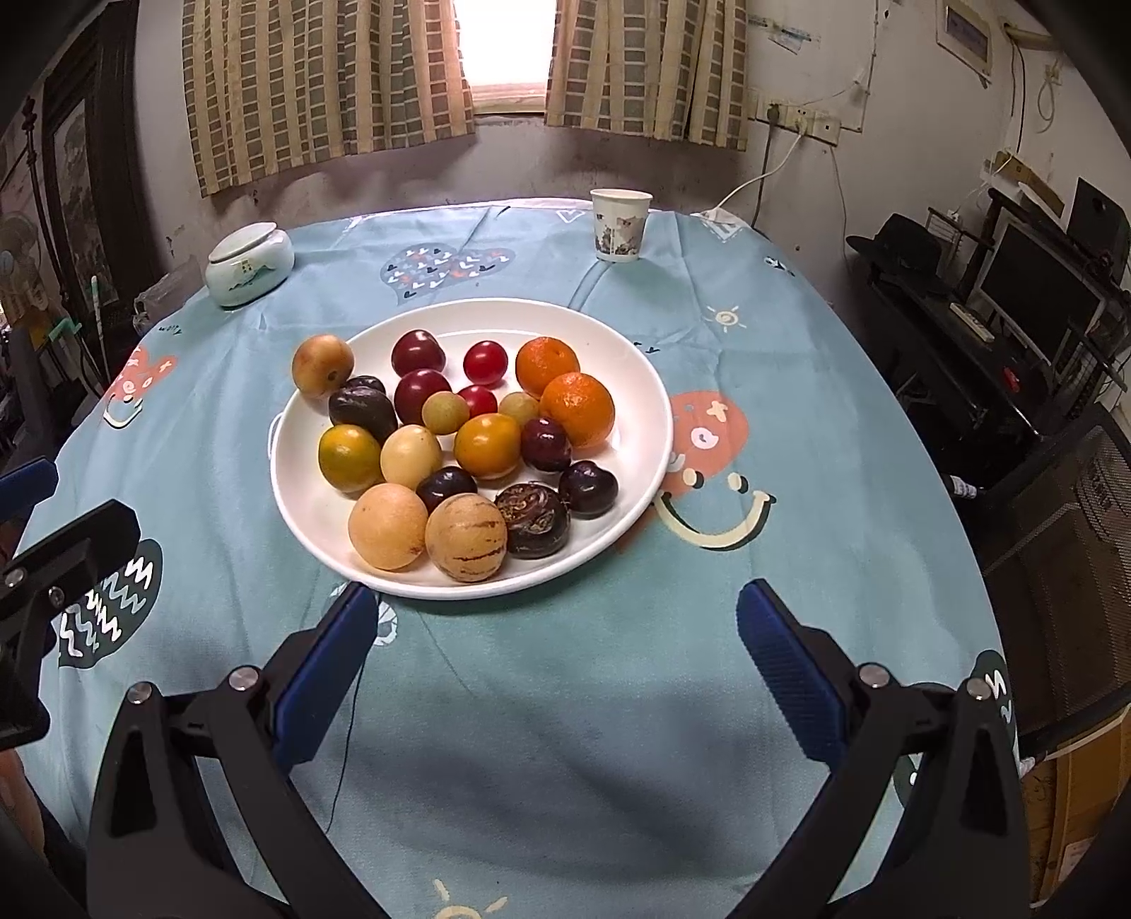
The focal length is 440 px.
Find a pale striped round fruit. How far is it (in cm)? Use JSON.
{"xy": [465, 534], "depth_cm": 18.6}
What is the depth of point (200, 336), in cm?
39.3
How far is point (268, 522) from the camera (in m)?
0.237
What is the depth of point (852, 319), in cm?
114.4
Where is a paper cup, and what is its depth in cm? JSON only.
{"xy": [618, 208], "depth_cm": 42.2}
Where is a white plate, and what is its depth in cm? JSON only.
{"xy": [637, 448], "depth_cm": 26.0}
